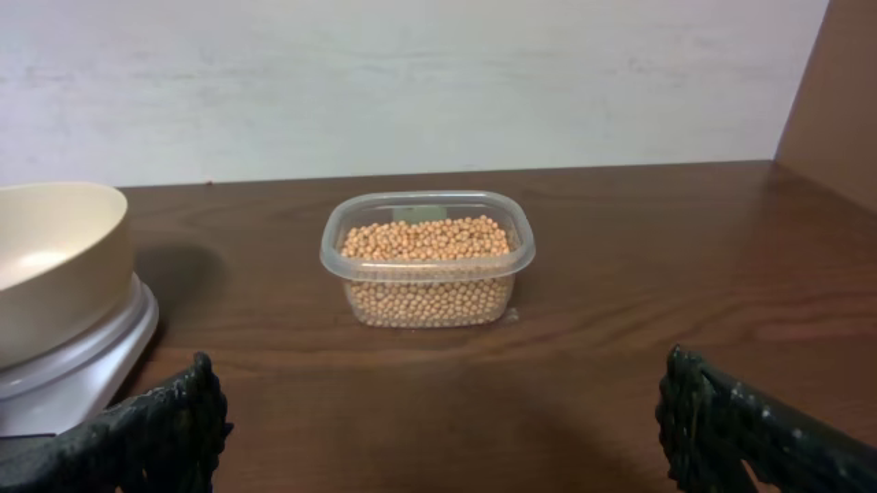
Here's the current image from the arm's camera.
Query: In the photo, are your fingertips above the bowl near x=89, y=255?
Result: No.
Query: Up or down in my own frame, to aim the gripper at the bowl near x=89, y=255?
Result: down
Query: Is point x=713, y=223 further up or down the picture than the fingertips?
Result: Up.
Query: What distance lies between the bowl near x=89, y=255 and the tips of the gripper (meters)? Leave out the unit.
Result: 0.274
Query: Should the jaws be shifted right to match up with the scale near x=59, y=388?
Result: No.
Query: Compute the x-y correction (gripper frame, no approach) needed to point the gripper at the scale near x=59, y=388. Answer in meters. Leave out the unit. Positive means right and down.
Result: -0.236, 0.126
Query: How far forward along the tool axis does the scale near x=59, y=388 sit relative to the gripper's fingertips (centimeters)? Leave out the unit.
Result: 14.0
